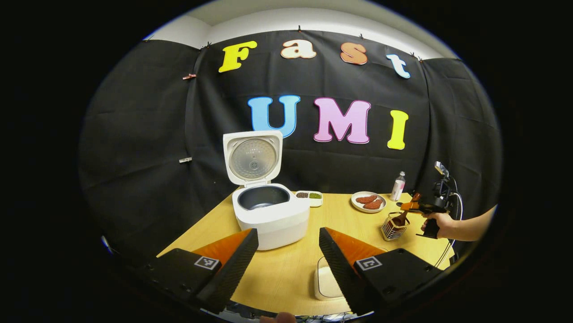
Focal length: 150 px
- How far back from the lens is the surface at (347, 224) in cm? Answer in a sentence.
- I'd say 52.2 centimeters.
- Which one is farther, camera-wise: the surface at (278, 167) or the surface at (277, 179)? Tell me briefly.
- The surface at (277, 179), by depth.
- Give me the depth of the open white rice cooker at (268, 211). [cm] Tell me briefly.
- About 38.8 centimeters from the camera.
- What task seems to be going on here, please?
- Preparing food with a rice cooker, it seems.
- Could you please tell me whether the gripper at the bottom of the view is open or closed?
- The gripper is open, with its two jaws spread apart.
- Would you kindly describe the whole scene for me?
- A fisheye view shows a light wooden table holding a white rice cooker with its lid up, a plate of reddish-brown food, a bottle and a few other containers. A black curtain behind the table carries colourful letters reading "Fast UMI". Two black and orange gripper jaws reach in from the bottom, and a person's hand holds another device on the right.
